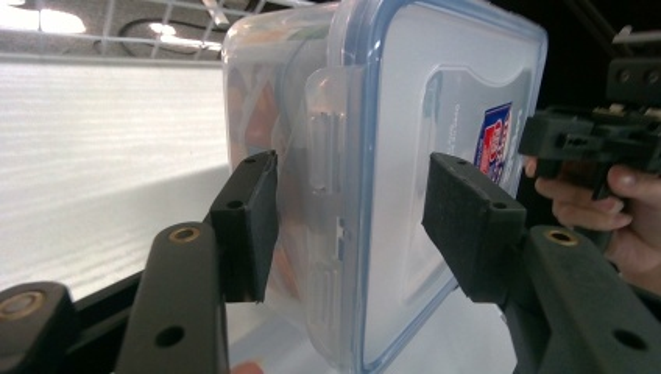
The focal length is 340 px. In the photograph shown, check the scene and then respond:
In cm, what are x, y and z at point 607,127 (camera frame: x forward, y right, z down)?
(20.1, 16.5, -3.6)

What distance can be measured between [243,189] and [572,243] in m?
0.076

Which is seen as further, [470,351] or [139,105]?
[470,351]

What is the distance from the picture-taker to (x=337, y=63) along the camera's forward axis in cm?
9.5

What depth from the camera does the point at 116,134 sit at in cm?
34.0

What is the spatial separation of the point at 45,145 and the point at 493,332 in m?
0.657

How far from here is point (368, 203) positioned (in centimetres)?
10.2

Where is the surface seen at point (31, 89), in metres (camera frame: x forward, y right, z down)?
(0.318, -0.283, -0.093)

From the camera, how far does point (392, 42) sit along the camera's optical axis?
98 millimetres

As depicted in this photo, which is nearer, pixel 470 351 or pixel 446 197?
pixel 446 197

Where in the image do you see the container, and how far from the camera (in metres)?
(390, 117), 0.108 metres

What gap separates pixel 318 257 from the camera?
0.122 metres

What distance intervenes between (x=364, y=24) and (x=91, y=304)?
0.296ft

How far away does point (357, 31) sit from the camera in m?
0.090

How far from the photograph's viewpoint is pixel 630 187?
21.9 cm

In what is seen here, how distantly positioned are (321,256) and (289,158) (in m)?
0.037

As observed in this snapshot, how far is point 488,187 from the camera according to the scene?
8.7cm

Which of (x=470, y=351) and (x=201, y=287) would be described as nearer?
(x=201, y=287)
